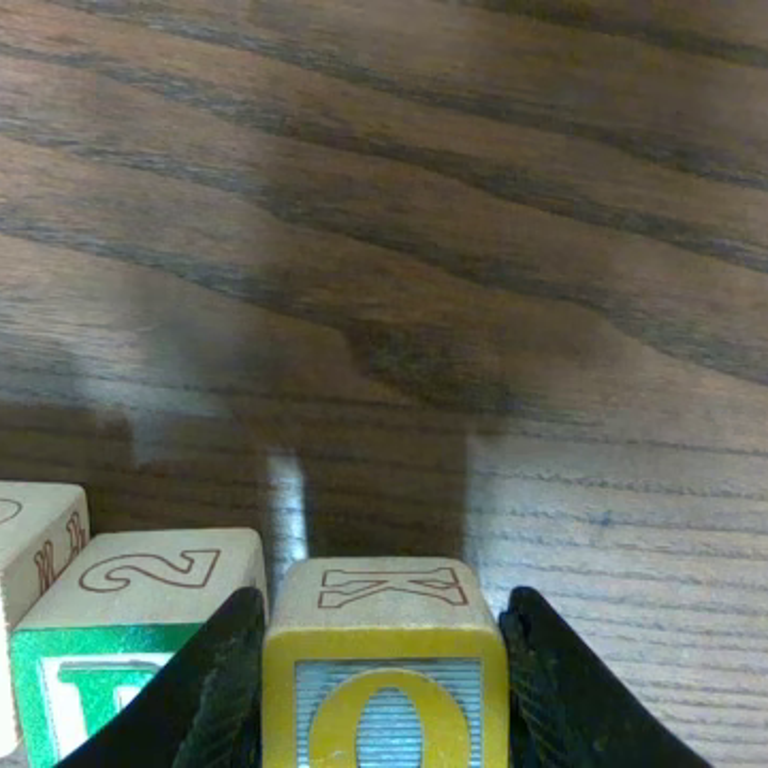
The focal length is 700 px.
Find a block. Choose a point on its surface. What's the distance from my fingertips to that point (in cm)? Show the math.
Where the fingertips would meet: at (367, 629), depth ~ 9.5 cm
Block: at (385, 651), depth ~ 7.8 cm
Forward = object depth - fingertip depth = 7.8 - 9.5 = -1.7 cm
Right of the fingertips ~ 0.2 cm
Down from the fingertips ~ -0.4 cm
Straight-line distance = sqrt(forward**2 + right**2 + down**2) = sqrt((-1.7)**2 + 0.2**2 + (-0.4)**2) = 1.8 cm
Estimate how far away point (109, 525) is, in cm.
12.1
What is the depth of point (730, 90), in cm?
10.6
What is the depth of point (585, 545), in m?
0.123
